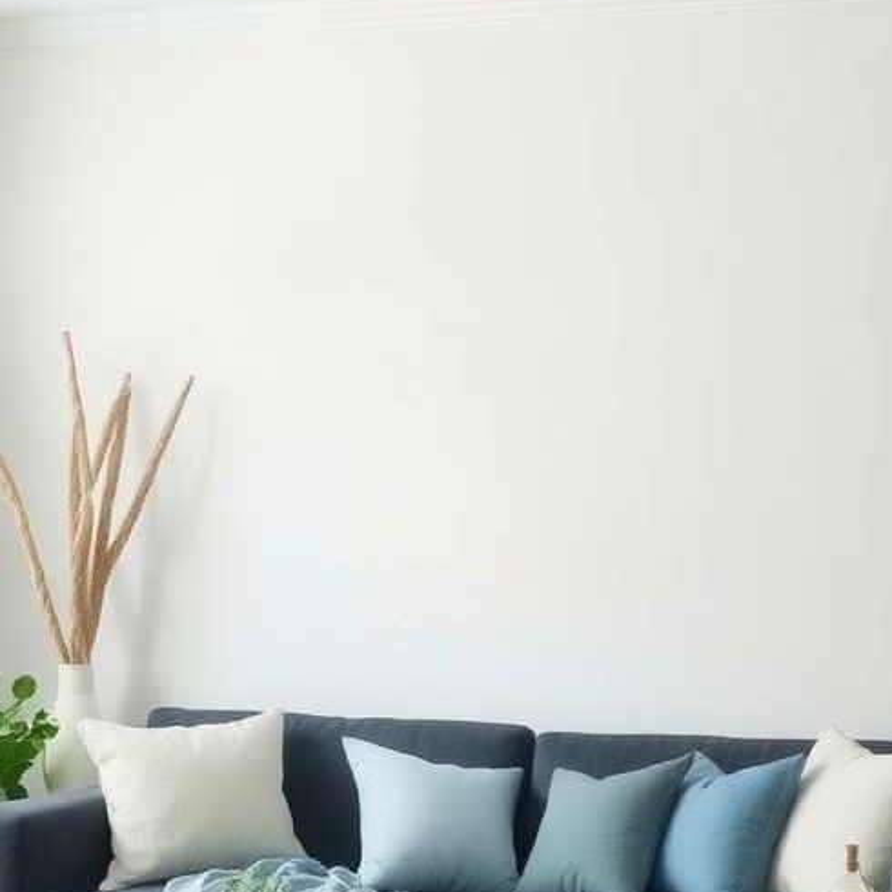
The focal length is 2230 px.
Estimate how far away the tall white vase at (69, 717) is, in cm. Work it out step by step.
Opposite edges: (72, 664), (68, 793)
Real size ≈ 35.2 cm
Size in pixels = √((72 − 68)² + (793 − 664)²) = 129 px
Depth = focal length × real size ÷ size in pixels = 2230 × 35.2 ÷ 129 = 608.5 cm
